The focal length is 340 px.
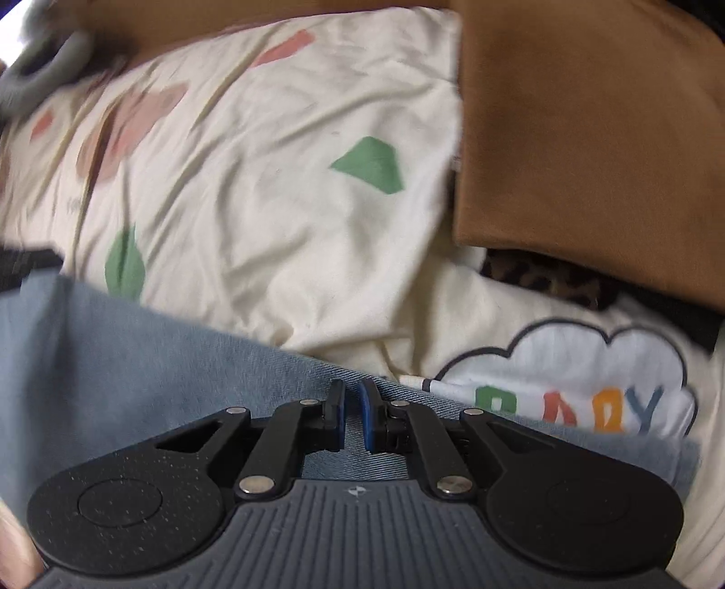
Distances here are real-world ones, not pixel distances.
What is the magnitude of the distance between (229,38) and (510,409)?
0.558m

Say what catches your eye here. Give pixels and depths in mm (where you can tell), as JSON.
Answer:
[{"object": "brown garment", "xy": [588, 136], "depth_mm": 119}, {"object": "marker pen", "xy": [430, 385]}]

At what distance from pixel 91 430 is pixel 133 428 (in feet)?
0.163

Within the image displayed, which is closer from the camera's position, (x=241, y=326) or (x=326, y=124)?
(x=241, y=326)

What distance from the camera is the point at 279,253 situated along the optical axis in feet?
0.661

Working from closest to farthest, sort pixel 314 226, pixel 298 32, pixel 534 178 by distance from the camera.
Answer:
pixel 534 178 → pixel 314 226 → pixel 298 32

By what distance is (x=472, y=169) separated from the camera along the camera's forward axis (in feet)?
0.478

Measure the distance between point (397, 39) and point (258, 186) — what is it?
0.720 feet

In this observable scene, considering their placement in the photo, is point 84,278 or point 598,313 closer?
point 598,313

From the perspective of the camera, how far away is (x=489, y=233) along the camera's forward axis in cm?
14.9

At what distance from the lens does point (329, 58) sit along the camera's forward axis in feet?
0.889

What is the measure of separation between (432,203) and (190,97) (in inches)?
12.71

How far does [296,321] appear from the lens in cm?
18.4

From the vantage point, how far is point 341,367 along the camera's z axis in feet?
0.524

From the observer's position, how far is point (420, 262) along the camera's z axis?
0.572ft

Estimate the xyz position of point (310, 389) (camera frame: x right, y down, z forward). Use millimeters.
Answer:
(-26, 39, 160)

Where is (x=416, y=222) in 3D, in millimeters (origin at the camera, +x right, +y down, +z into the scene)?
(30, -49, 183)

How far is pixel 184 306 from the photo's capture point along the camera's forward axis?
0.204 m
